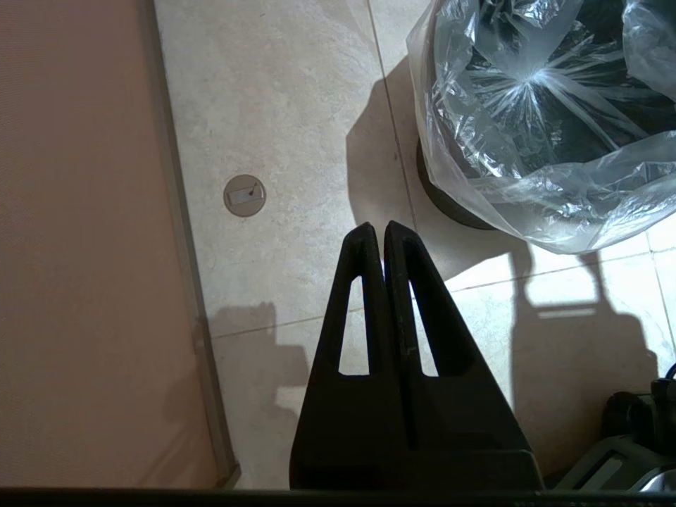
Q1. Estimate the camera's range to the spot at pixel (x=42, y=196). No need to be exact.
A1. About 0.32m

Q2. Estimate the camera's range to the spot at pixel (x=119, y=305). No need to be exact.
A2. About 0.40m

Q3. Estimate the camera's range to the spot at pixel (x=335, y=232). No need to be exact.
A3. About 0.63m

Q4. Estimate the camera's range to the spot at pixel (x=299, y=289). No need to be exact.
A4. About 0.62m

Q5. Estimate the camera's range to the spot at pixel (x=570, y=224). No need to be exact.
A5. About 0.32m

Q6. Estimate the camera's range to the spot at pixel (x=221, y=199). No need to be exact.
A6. About 0.63m

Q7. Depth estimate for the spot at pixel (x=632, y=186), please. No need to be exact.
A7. About 0.32m

